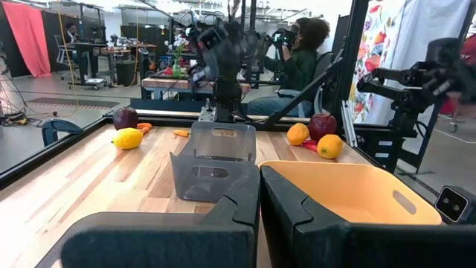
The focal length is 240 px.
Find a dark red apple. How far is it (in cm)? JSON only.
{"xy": [323, 123], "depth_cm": 66.8}
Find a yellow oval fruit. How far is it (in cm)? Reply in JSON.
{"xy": [329, 144], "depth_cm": 59.2}
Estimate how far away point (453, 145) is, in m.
3.444
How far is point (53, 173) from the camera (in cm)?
45.0
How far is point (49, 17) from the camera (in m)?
4.535
